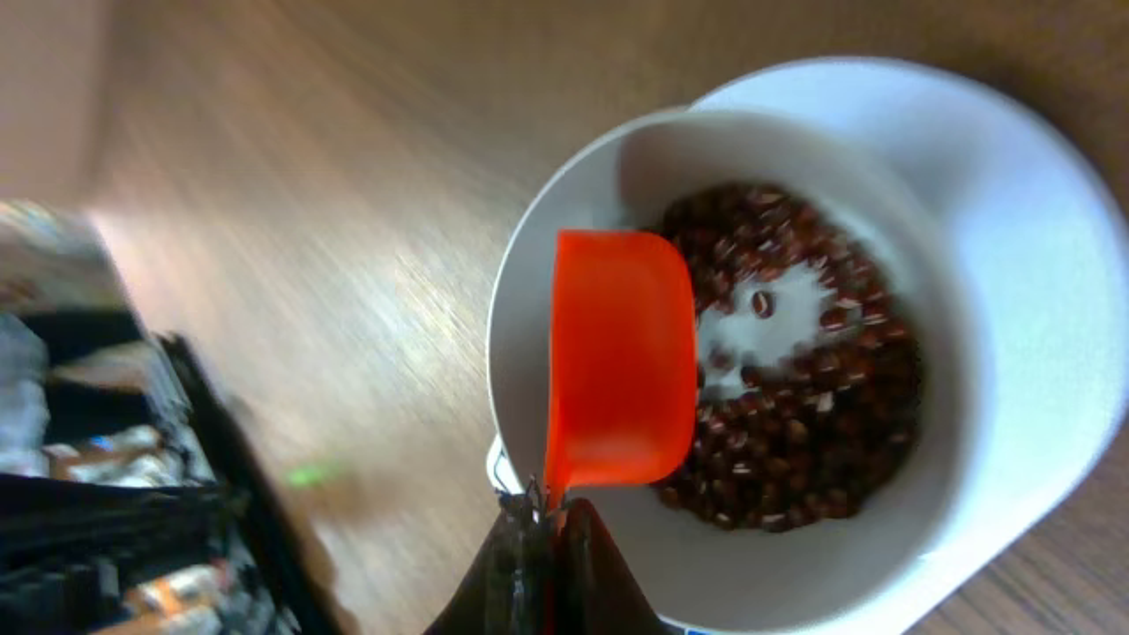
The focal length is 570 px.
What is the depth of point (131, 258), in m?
0.640
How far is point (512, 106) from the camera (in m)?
0.276
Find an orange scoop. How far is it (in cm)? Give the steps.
Pixel: (621, 332)
Edges: (551, 367), (695, 373)
Size in the image = sqrt((695 - 551)^2 + (373 - 367)^2) = 144 px
Actual size ≈ 2.6 cm
Depth = focal length * actual size / size in the image = 570 * 2.6 / 144 = 10.3 cm
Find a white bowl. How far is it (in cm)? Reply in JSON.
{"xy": [743, 581], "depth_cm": 13.8}
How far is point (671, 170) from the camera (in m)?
0.155
